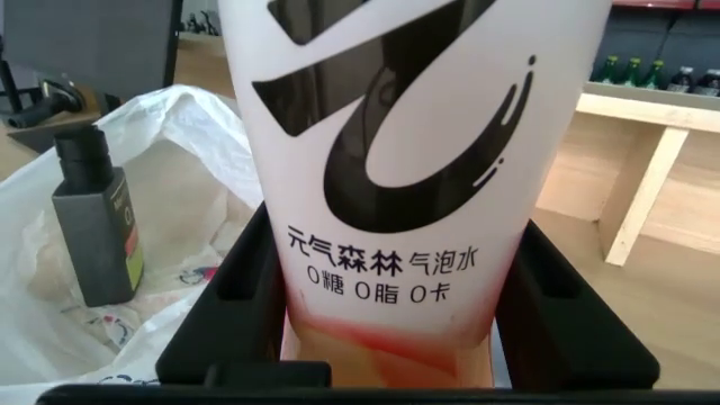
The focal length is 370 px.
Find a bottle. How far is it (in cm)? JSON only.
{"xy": [91, 196], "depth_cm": 26.0}
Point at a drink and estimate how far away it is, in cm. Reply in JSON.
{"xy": [403, 145], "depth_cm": 5.4}
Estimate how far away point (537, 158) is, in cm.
6.1
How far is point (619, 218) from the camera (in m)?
0.42
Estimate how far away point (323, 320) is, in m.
0.08
